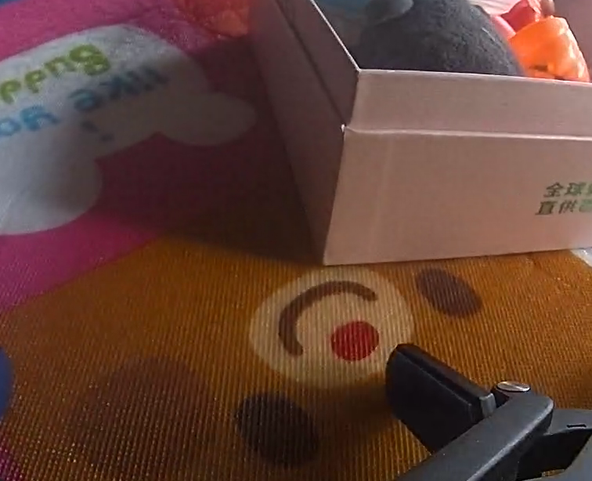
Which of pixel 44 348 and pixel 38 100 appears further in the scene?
pixel 38 100

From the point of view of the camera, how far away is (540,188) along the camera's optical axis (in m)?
0.186

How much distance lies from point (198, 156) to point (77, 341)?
10.3 cm

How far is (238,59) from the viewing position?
1.017 feet

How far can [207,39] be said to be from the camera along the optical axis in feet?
1.052

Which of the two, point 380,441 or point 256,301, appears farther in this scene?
point 256,301

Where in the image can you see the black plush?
(438, 35)

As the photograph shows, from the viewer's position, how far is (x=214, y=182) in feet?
0.743

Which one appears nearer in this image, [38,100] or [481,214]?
[481,214]

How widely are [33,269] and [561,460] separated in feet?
0.538

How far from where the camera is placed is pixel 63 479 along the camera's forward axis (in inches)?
5.05

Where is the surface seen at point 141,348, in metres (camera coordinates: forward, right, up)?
(0.163, -0.044, -0.031)

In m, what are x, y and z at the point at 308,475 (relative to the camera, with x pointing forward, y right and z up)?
(0.140, 0.005, -0.059)

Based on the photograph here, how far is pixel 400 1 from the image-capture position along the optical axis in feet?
0.650

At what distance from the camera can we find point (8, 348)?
0.156 meters

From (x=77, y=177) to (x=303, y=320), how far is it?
110 millimetres

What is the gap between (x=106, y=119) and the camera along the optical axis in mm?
256

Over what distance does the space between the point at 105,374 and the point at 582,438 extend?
0.401 ft
